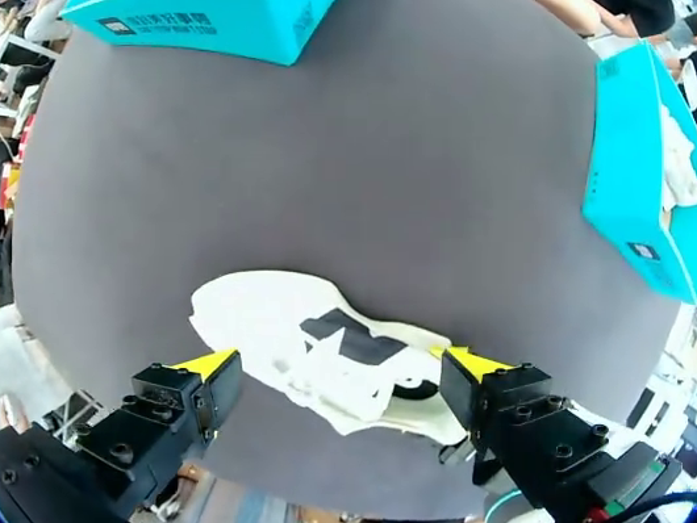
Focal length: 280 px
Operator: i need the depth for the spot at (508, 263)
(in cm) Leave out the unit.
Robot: 29.0
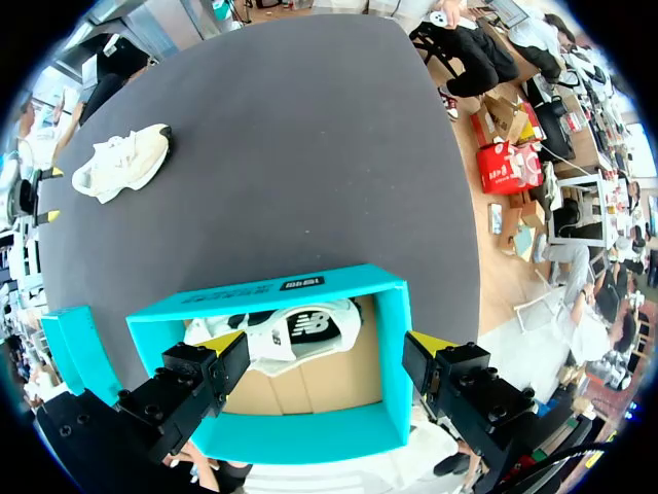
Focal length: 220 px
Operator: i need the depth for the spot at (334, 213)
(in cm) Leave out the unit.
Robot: 34.3
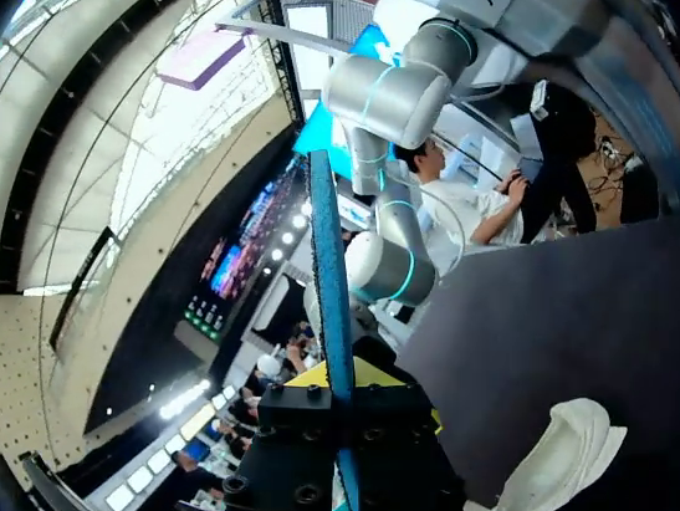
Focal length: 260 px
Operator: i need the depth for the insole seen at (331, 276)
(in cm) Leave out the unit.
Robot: 7.6
